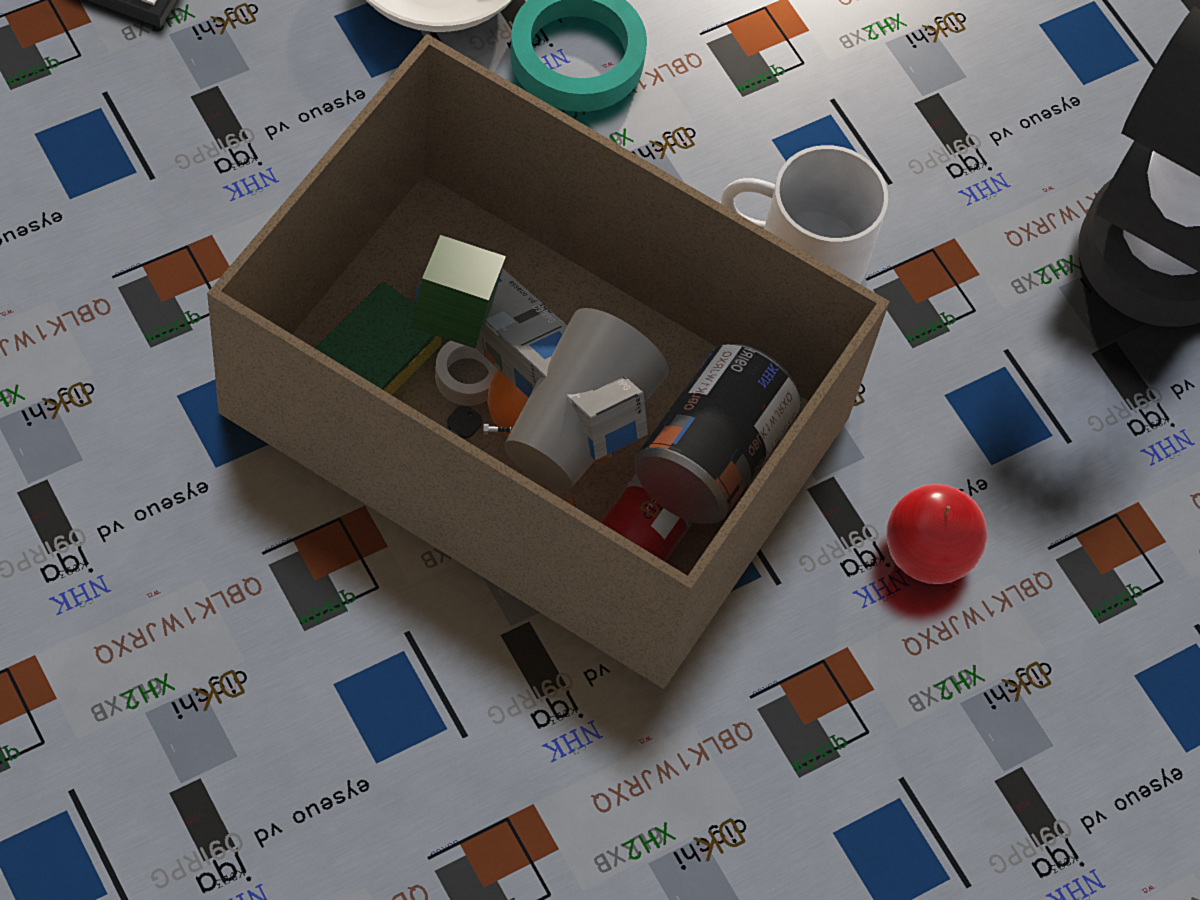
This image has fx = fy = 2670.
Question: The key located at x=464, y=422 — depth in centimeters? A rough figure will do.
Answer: 193 centimetres

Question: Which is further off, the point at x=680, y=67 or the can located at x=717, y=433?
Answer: the point at x=680, y=67

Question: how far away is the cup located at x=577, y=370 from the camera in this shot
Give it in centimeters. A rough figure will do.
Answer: 180 centimetres

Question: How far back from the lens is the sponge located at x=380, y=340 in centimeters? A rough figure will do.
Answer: 193 centimetres

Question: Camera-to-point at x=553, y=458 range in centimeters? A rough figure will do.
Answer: 178 centimetres

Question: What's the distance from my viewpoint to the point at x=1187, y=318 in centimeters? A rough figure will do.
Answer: 201 centimetres

